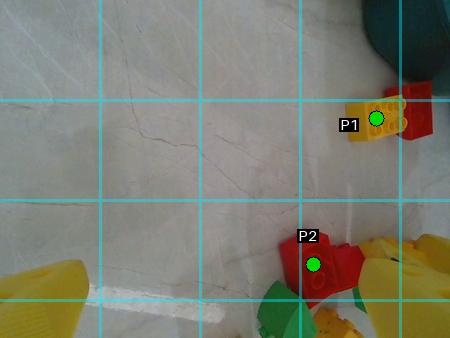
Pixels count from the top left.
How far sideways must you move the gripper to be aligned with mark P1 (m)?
right 0.13
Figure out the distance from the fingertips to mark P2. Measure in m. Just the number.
0.13
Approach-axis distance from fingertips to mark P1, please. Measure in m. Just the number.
0.15
